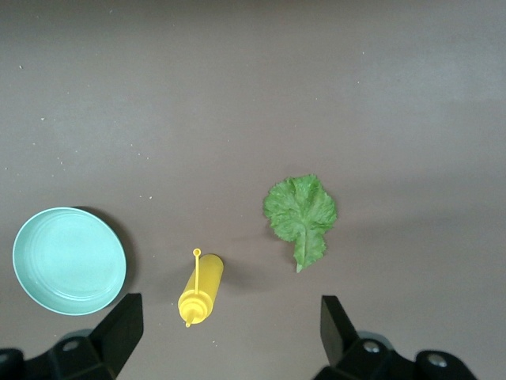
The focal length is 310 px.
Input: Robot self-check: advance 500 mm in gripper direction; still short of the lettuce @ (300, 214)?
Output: no
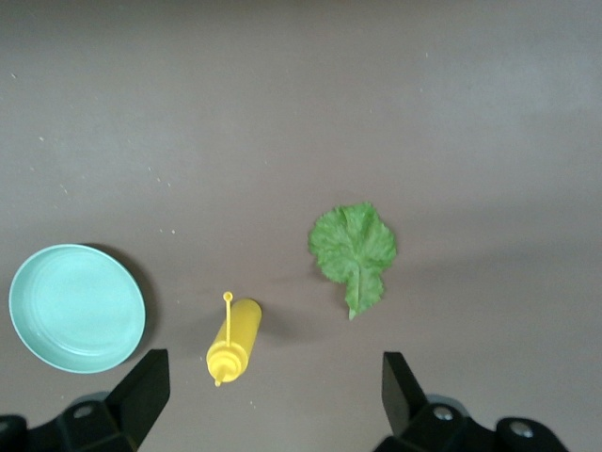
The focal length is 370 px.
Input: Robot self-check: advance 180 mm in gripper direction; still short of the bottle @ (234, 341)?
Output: yes
